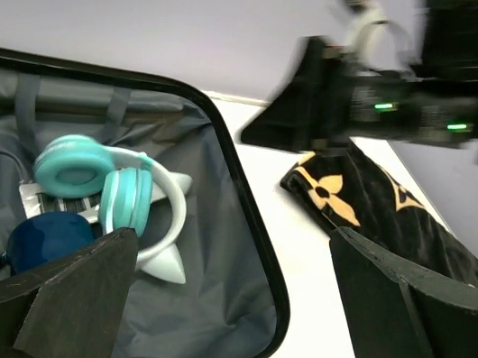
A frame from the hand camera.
Input: If I want to set a napkin beside the headphones near x=75, y=168 on the side away from the luggage near x=206, y=326, which side of the headphones near x=75, y=168 is that in the image, left or right?
Output: left
Input: Which vertical rule-of-thirds line is the headphones near x=75, y=168 farther from: right or left?
Output: right
